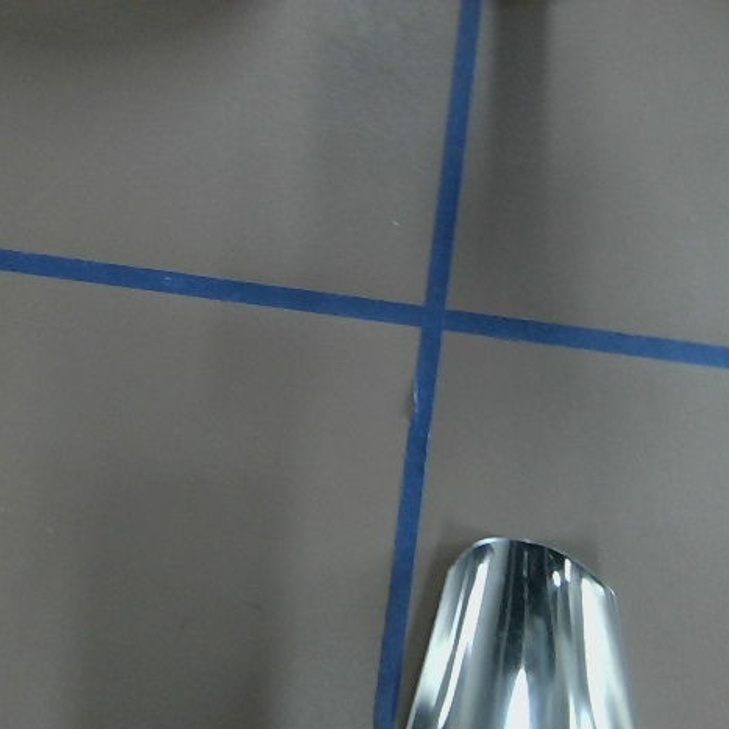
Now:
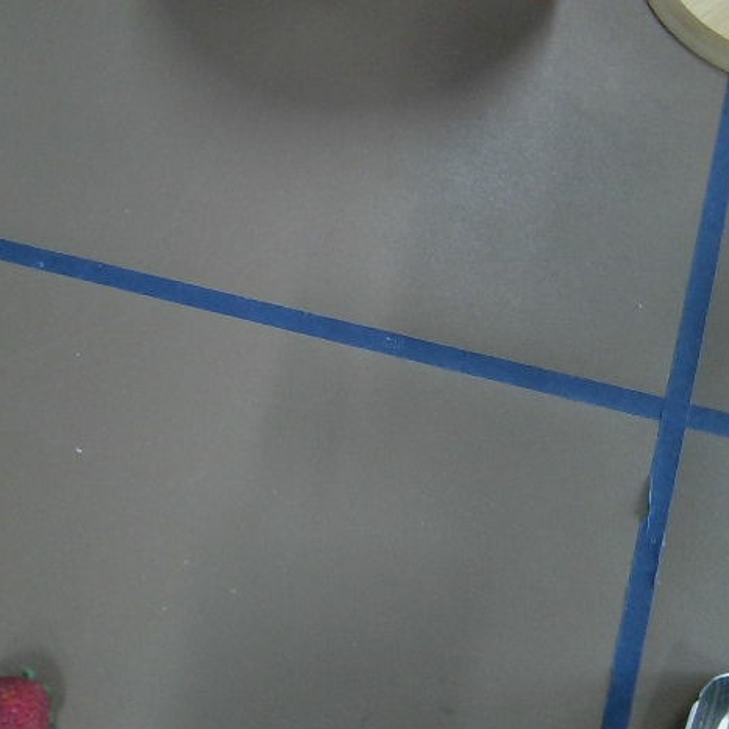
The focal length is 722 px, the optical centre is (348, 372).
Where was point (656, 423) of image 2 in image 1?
[417, 330]
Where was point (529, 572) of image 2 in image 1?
[316, 475]
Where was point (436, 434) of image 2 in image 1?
[221, 363]
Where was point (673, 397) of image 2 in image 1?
[430, 304]
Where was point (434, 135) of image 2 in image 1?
[192, 71]
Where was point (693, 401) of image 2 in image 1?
[448, 307]
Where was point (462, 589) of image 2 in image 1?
[258, 498]
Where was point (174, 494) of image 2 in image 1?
out of view
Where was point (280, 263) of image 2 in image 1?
[54, 214]
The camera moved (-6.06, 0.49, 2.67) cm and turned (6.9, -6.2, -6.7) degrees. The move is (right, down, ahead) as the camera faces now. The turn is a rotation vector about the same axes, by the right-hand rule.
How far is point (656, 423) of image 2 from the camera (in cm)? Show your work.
Match in image 1: (417, 330)
Lens distortion: small
Corrected for the turn = (417, 330) rotated by (-6.9, 6.2, 6.7) degrees = (496, 430)
Shift in x = 496 − 656 = -160 px
Pixels from centre = 496 − 348 = 148 px
Depth = (focal length × move right − pixels from centre × move ahead) / shift = (722 × (-6.06) − 148 × 2.67) / (-160) = (-4375.32 − 395.16) / (-160) = -4770.48 / (-160) = 29.8 cm
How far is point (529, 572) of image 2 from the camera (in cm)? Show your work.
Match in image 1: (316, 475)
Lens distortion: small
Corrected for the turn = (316, 475) rotated by (-6.9, 6.2, 6.7) degrees = (377, 566)
Shift in x = 377 − 529 = -152 px
Pixels from centre = 377 − 348 = 29 px
Depth = (focal length × move right − pixels from centre × move ahead) / shift = (722 × (-6.06) − 29 × 2.67) / (-152) = (-4375.32 − 77.43) / (-152) = -4452.75 / (-152) = 29.3 cm
